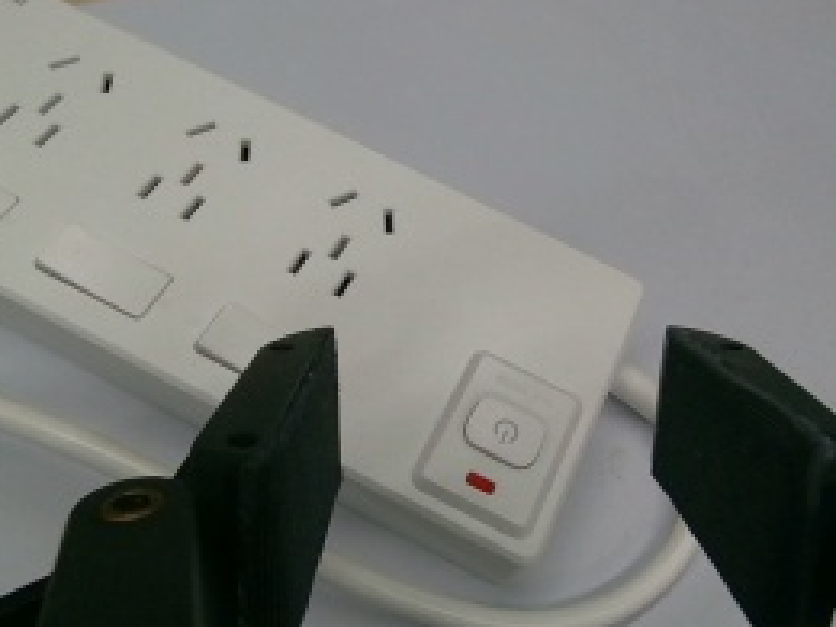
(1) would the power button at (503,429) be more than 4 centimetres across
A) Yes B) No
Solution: B
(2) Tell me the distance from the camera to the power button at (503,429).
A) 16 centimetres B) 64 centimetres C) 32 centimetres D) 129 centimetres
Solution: A
